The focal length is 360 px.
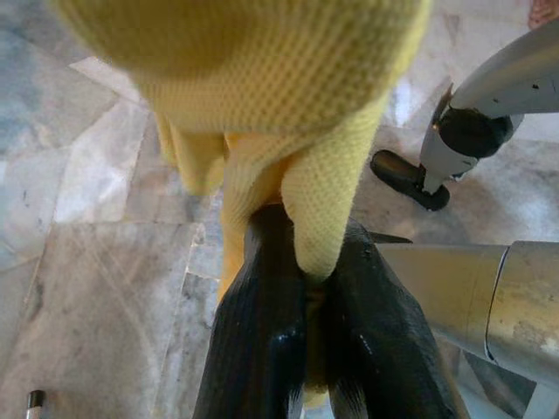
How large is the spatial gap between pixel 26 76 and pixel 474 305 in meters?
1.003

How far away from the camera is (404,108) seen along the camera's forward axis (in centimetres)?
85.4

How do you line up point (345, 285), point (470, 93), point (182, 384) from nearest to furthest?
point (345, 285)
point (470, 93)
point (182, 384)

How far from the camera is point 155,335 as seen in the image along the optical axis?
2.458 feet

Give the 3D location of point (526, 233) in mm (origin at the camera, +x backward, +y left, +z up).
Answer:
(-796, -557, -54)

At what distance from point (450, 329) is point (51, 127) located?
89.0 cm

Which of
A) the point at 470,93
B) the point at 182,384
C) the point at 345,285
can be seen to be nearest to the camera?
the point at 345,285

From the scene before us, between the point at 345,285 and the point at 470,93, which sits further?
the point at 470,93

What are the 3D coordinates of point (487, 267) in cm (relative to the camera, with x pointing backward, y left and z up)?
(-24.2, -14.2, -4.0)

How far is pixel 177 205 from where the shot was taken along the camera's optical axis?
78.7 centimetres

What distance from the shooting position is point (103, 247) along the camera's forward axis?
2.517 ft

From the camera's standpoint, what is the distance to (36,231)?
30.11 inches

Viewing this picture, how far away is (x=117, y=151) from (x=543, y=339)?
0.819 meters

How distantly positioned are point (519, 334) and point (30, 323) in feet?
2.864

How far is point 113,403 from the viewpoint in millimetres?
726

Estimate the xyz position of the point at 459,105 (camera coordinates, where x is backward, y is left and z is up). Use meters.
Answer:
(-0.446, -0.227, 0.134)

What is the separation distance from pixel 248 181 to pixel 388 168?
760 mm

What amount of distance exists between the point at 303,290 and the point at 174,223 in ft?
2.499

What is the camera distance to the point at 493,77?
0.387m

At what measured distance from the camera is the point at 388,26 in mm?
63

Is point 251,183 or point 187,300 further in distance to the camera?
point 187,300

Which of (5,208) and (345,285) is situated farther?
(5,208)

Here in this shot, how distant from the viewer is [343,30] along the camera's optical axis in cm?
6.2
